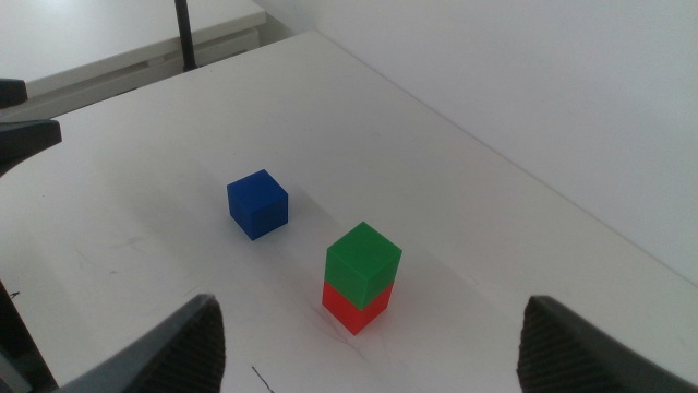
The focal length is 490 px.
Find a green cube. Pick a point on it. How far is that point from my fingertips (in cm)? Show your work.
Where the fingertips would meet: at (376, 327), depth: about 11.9 cm
Green cube: at (362, 255), depth: about 43.5 cm
Ahead = object depth - fingertip depth = 43.5 - 11.9 = 31.6 cm
Right of the fingertips: about 0.5 cm
Down from the fingertips: about 2.1 cm
Distance = sqrt(ahead^2 + right^2 + down^2) = sqrt(31.6^2 + 0.5^2 + 2.1^2) = 31.7 cm
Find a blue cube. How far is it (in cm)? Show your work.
Pixel: (257, 198)
Opposite edges: (245, 178), (272, 229)
Apparent size = sqrt((272 - 245)^2 + (229 - 178)^2) = 58 px
Real size: about 6.7 cm
Depth = focal length * real size / apparent size = 490 * 6.7 / 58 = 56.6 cm
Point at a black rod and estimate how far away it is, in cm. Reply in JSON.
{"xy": [188, 58], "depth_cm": 84.1}
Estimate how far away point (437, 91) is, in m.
0.756
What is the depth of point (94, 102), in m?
0.814
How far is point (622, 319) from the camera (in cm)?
54.3
